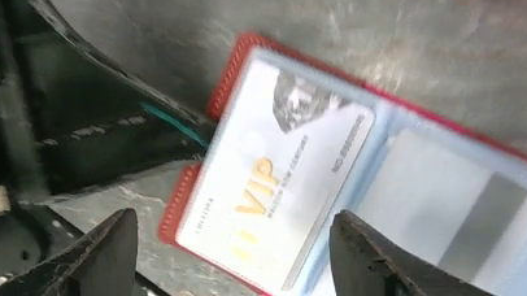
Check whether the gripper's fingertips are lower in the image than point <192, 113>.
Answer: Yes.
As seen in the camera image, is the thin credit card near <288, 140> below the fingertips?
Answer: No.
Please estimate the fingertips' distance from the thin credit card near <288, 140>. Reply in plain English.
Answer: The separation between the fingertips and the thin credit card near <288, 140> measures 0.069 metres.
